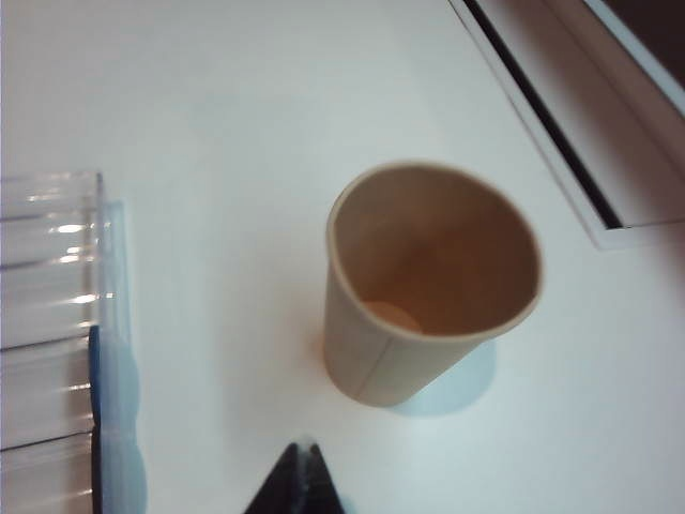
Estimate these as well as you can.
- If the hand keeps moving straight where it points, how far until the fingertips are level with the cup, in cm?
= 12.1
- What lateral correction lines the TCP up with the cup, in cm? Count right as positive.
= 4.5
